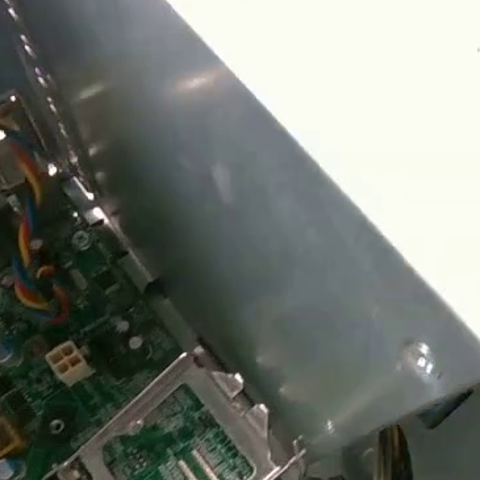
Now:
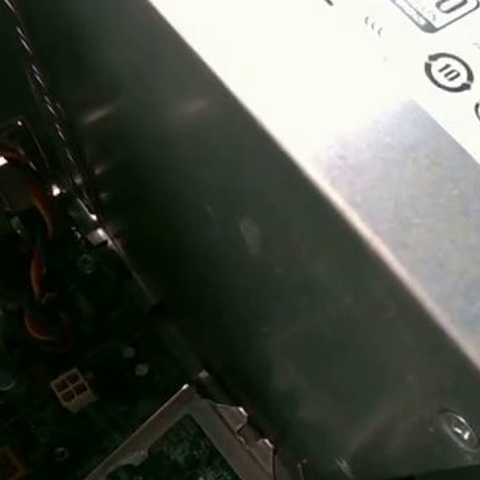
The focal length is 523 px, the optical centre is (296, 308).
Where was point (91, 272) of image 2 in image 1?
[86, 249]
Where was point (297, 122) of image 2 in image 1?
[255, 52]
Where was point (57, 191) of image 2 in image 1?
[53, 170]
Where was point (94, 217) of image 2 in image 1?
[90, 196]
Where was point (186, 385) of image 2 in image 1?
[182, 355]
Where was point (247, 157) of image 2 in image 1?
[211, 94]
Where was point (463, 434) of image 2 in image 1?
[426, 367]
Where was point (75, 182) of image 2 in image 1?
[71, 161]
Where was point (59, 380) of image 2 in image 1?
[54, 352]
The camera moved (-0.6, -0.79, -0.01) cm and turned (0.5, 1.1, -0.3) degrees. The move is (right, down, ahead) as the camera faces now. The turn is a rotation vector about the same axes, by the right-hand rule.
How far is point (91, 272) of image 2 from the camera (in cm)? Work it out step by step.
Same point in image 1: (86, 249)
Lens distortion: small
Without the rotation = (86, 249) rotated by (-0.5, -1.1, 0.3) degrees = (75, 252)
Parallax in y = 252 - 272 = -20 px
Pixels from centre = 252 - 308 = -56 px
Depth = (focal length × move down - pixels from centre × move ahead) / parallax = (523 × (-0.79) - (-56) × (-0.01)) / (-20) = (-413.17 - 0.56) / (-20) = -413.73 / (-20) = 20.7 cm
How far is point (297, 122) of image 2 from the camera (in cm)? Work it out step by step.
Same point in image 1: (255, 52)
Lens distortion: small
Without the rotation = (255, 52) rotated by (-0.5, -1.1, 0.3) degrees = (246, 57)
Parallax in y = 57 - 122 = -65 px
Pixels from centre = 57 - 308 = -251 px
Depth = (focal length × move down - pixels from centre × move ahead) / parallax = (523 × (-0.79) - (-251) × (-0.01)) / (-65) = (-413.17 - 2.51) / (-65) = -415.68 / (-65) = 6.4 cm
